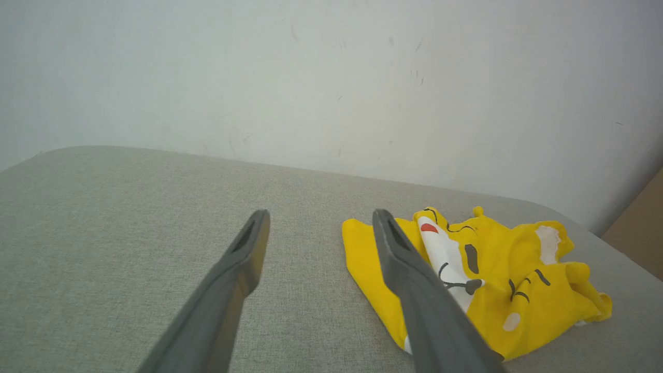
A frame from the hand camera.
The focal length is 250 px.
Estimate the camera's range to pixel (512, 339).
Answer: about 19.8cm
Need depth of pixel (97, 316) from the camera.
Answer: about 18.3cm
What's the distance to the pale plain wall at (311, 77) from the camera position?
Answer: about 56.1cm
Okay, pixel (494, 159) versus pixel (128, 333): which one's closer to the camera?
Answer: pixel (128, 333)
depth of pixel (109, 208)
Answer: about 28.2cm
